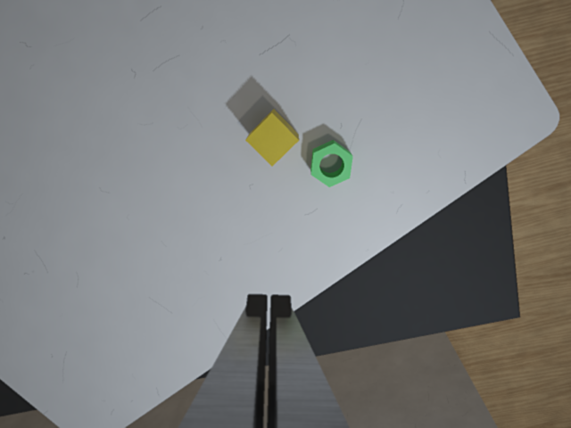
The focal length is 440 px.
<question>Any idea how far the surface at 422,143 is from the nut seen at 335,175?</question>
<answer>The distance is about 7.7 cm.</answer>
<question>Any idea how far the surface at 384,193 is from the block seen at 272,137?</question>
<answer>The distance is about 11.4 cm.</answer>
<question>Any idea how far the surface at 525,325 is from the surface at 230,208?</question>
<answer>The distance is about 102.4 cm.</answer>
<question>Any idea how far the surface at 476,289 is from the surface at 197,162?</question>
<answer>The distance is about 28.2 cm.</answer>
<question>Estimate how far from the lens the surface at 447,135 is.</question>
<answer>36.4 cm.</answer>
